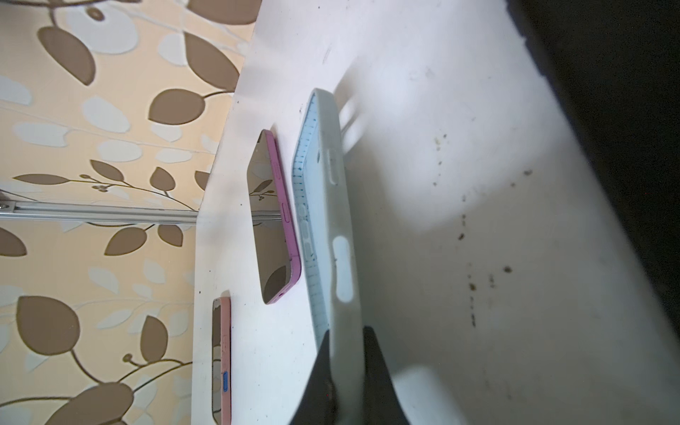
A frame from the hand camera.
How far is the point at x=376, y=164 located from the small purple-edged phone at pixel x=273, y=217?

0.120 m

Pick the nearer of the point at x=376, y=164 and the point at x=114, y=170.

The point at x=376, y=164

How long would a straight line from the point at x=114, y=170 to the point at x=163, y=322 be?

0.397 m

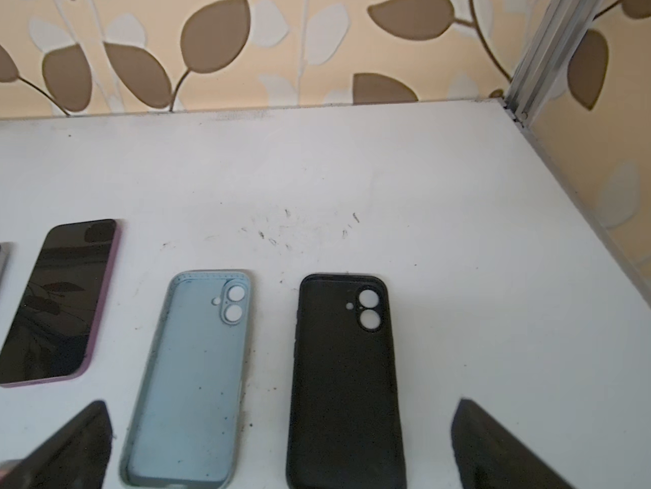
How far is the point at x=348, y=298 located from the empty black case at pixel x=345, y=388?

0.070 m

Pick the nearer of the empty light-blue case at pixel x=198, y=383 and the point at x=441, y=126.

The empty light-blue case at pixel x=198, y=383

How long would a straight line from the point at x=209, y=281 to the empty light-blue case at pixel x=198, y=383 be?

0.084 m

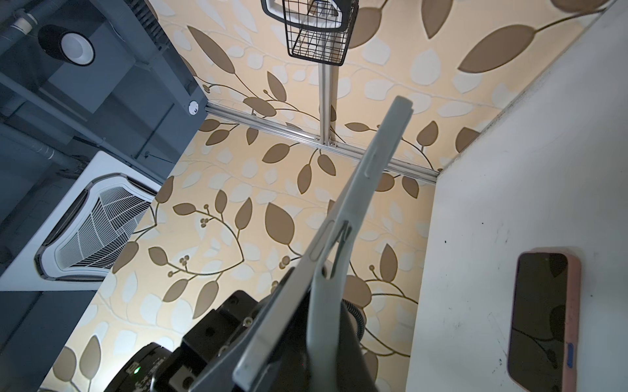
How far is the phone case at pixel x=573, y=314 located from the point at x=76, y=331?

1.118 m

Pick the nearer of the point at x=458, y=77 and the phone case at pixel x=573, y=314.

The phone case at pixel x=573, y=314

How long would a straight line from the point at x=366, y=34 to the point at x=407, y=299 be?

0.683 m

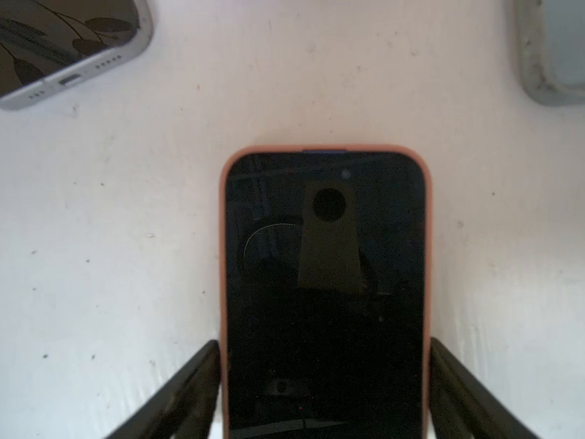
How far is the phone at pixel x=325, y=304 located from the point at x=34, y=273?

0.117 m

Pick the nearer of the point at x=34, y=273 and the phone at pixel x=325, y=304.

The phone at pixel x=325, y=304

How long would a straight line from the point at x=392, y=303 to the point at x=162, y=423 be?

0.073 m

